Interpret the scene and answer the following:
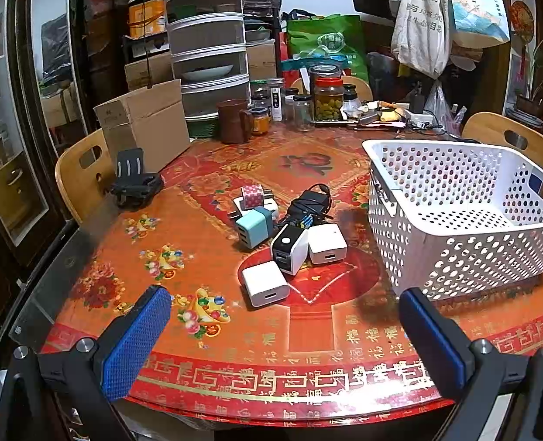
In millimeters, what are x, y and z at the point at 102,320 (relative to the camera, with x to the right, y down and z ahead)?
(-222, 133, 284)

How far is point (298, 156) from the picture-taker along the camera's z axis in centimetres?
62.0

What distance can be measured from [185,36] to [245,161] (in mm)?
432

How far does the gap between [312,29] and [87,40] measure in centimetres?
105.5

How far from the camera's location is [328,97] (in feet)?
2.474

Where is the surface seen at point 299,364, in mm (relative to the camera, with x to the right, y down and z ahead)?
(26, 144, 239)

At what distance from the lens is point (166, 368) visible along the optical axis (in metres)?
0.238

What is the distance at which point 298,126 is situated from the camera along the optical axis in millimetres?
758

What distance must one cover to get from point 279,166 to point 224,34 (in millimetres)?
451

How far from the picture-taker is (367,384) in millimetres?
211

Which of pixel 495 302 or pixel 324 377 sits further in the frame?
pixel 495 302

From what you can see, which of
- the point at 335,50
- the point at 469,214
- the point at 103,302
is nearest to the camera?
the point at 103,302

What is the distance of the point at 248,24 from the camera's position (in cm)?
94.5

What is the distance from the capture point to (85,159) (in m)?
0.660

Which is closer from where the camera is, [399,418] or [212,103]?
[399,418]

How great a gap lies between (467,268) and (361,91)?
3.765ft

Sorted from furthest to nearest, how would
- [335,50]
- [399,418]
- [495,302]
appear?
[335,50] → [495,302] → [399,418]

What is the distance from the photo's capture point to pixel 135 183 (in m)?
0.479

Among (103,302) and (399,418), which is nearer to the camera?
(399,418)

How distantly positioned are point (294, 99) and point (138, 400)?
76.0 centimetres

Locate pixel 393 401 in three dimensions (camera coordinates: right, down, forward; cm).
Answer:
(11.1, 17.2, 19.1)

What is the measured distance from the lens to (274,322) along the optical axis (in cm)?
28.2

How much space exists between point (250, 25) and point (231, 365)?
1231 mm
